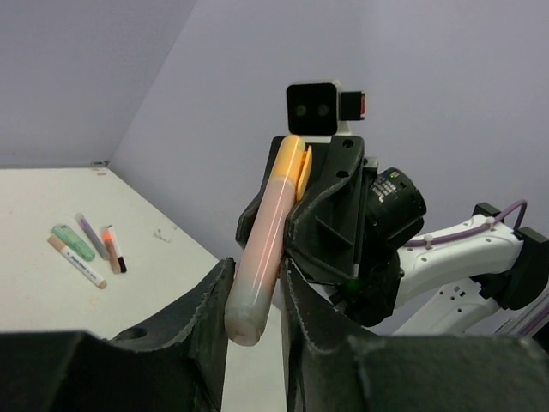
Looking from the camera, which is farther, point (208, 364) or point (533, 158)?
point (533, 158)

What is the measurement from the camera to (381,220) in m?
0.29

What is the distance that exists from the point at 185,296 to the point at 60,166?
843mm

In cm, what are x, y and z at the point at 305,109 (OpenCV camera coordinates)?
(2.1, -7.9, 26.6)

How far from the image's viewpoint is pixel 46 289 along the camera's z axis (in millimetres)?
456

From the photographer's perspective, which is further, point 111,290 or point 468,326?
point 111,290

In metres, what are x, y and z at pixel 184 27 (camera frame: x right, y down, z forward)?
(-0.239, -0.455, 0.836)

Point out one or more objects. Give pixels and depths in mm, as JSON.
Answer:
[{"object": "cap", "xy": [293, 164], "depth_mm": 170}, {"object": "pale green highlighter", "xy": [74, 242], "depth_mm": 552}]

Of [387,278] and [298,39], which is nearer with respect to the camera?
[387,278]

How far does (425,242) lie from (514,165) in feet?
1.56

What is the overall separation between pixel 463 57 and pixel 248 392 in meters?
0.77

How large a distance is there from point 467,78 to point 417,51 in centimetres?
12.1

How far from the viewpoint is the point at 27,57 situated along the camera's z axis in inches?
22.17

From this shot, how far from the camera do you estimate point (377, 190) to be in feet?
0.98

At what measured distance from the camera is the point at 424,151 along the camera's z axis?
734 millimetres

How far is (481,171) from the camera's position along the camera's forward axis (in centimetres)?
71.2

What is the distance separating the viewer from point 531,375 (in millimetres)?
32

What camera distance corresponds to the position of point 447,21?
2.276 feet
